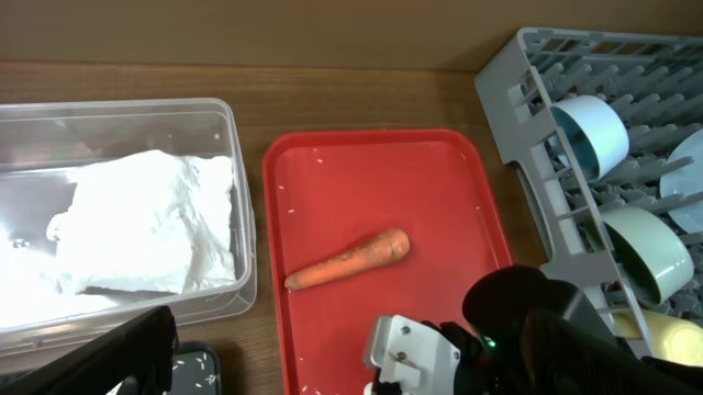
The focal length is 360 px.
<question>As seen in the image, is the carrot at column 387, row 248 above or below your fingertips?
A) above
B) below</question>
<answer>A</answer>
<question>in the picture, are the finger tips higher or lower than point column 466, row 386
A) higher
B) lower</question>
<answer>A</answer>
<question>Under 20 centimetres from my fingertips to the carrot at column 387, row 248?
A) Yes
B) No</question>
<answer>B</answer>
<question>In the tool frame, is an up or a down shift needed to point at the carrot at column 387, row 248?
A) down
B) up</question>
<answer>A</answer>
